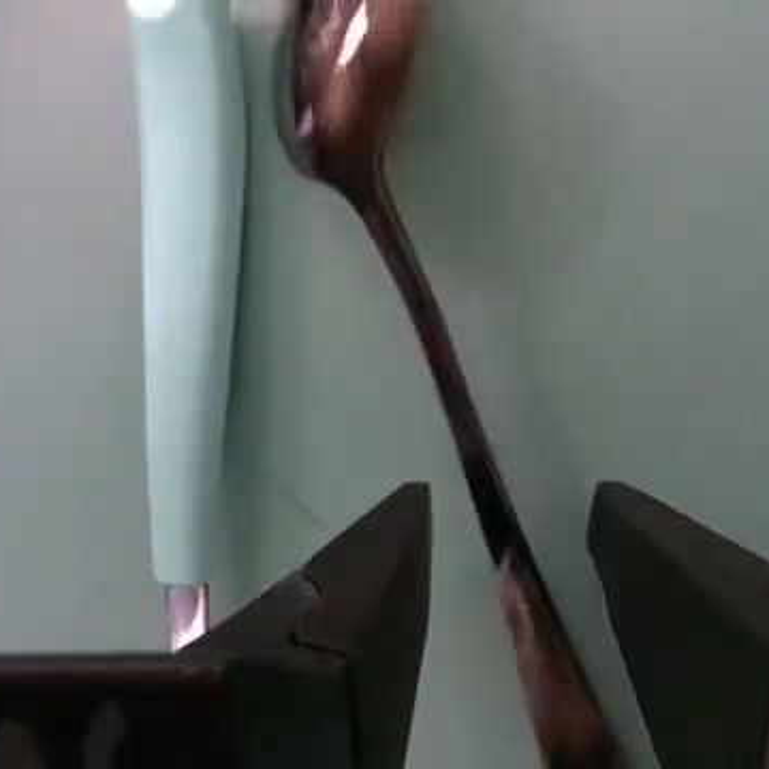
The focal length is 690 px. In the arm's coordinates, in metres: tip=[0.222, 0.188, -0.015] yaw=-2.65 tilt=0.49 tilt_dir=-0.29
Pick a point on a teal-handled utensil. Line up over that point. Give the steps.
Teal-handled utensil: pixel (189, 300)
Spot straight below the gripper: (518, 511)
Offset right in the picture: about -0.054 m
Offset up in the picture: about 0.035 m
Picture right, in the arm's axes = (cos(yaw), sin(yaw)) = (cos(-2.65), sin(-2.65)) = (-0.882, -0.472)
Picture up, in the arm's axes = (-sin(yaw), cos(yaw)) = (0.472, -0.882)
Move = offset right * picture right + offset up * picture up = -0.054 * (-0.882, -0.472) + 0.035 * (0.472, -0.882) = (0.064, -0.005) m
Target = tip + move = (0.222, 0.188) + (0.064, -0.005) = (0.286, 0.183) m
Distance to move = sqrt(0.064^2 + (-0.005)^2) = 0.064 m
Lined up to begin with (within 0.02 m)? 0.064 >= 0.02, so no
